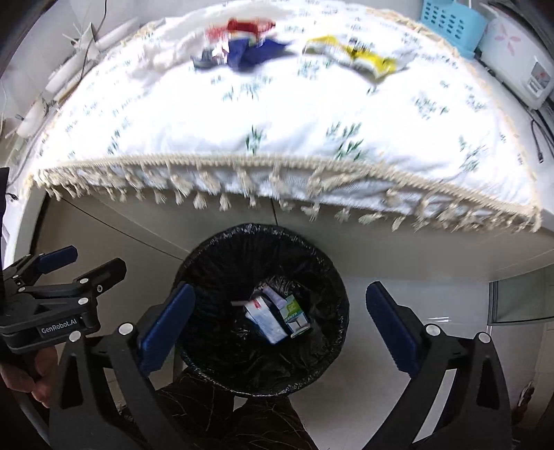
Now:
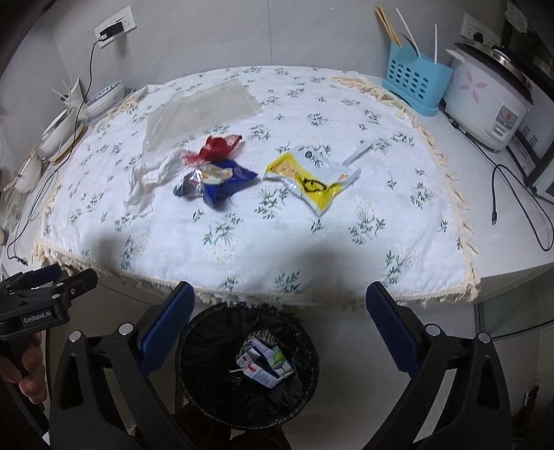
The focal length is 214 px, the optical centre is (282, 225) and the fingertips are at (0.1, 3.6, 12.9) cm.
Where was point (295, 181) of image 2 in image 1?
[343, 51]
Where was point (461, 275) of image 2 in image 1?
[528, 192]
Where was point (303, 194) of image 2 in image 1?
[354, 61]
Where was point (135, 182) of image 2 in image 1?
[145, 58]
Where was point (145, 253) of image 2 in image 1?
[140, 124]
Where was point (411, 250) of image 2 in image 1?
[482, 142]
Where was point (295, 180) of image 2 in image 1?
[342, 50]
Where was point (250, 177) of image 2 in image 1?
[287, 43]
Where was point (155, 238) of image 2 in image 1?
[158, 107]
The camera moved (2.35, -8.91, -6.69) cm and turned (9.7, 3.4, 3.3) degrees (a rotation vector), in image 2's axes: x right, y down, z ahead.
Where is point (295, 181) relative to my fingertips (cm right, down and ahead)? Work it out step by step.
In image 1: (343, 51)
Lens distortion: too large to triangulate
Depth by eye ≈ 24.0 cm
Right of the camera ≈ 1.5 cm
Down from the camera ≈ -5.1 cm
Offset = (right, down, depth) - fingertips = (1.5, -5.1, 24.0) - (0.1, 3.6, 12.9) = (1.4, -8.7, 11.1) cm
Would closing now pinch that exact spot? no
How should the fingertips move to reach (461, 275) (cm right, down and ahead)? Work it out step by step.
In image 1: (528, 192)
Lens distortion: too large to triangulate
Depth by eye ≈ 18.5 cm
Right of the camera ≈ 21.5 cm
Down from the camera ≈ 6.0 cm
Offset = (right, down, depth) - fingertips = (21.5, 6.0, 18.5) - (0.1, 3.6, 12.9) = (21.4, 2.4, 5.6) cm
Would closing now pinch that exact spot? no
